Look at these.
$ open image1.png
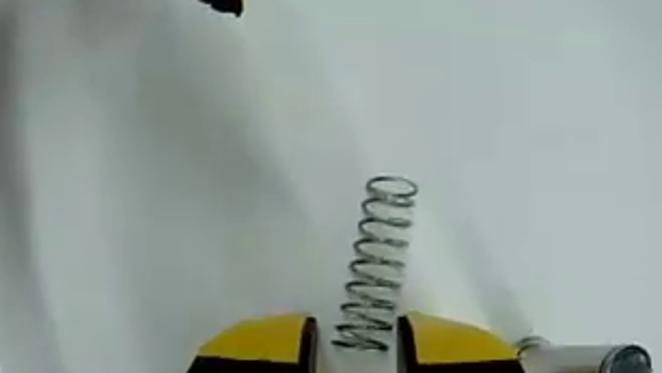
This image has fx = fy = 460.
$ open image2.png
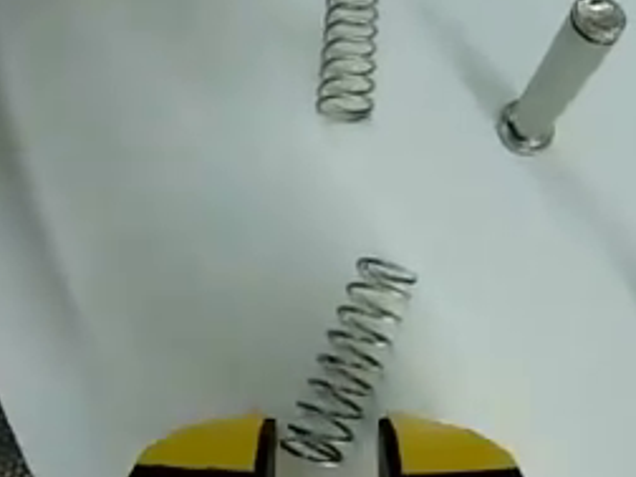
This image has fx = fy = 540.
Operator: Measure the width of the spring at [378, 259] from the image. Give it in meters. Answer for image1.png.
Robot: 0.016 metres
